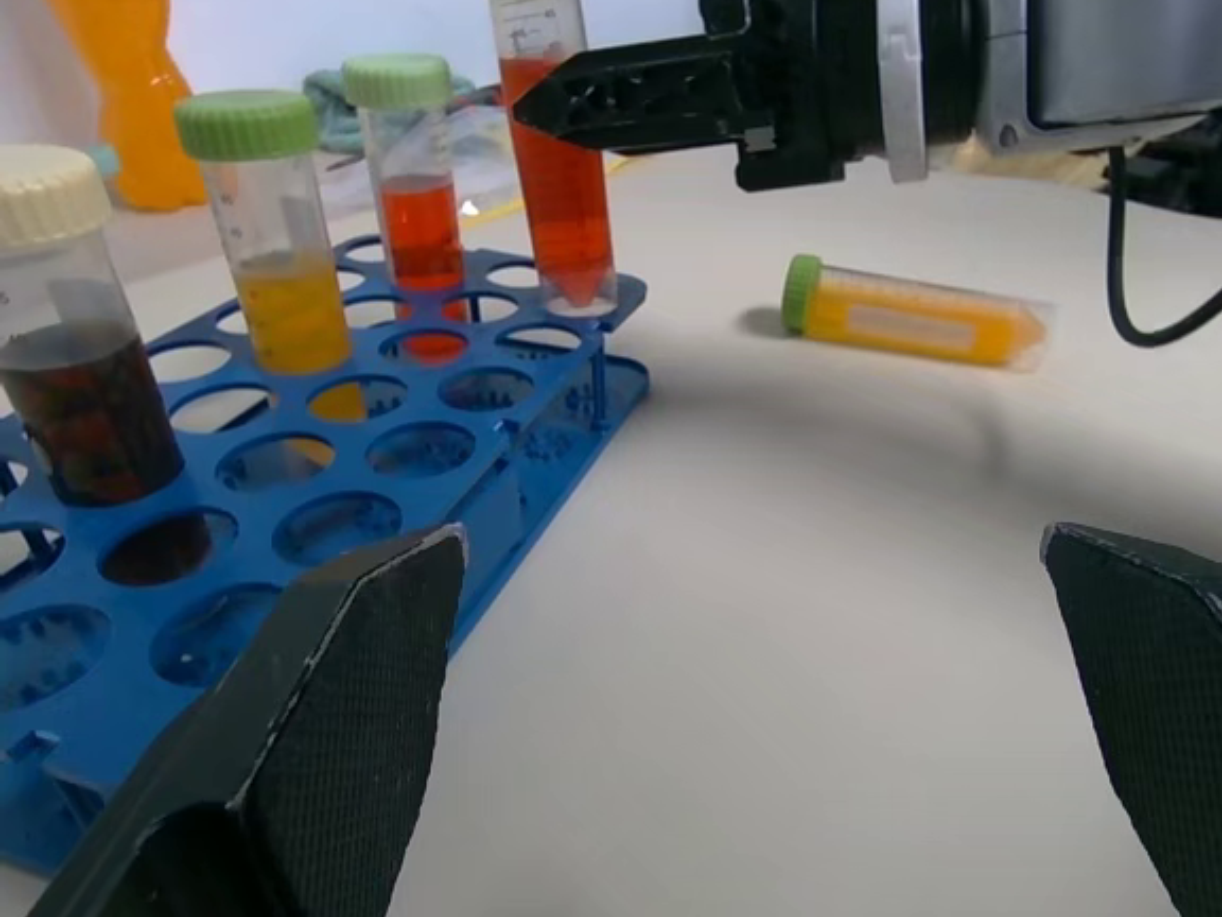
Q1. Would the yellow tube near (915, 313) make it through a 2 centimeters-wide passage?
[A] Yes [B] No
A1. B

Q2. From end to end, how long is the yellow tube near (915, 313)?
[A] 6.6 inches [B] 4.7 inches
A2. B

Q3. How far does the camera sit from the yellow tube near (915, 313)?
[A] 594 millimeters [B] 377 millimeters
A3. B

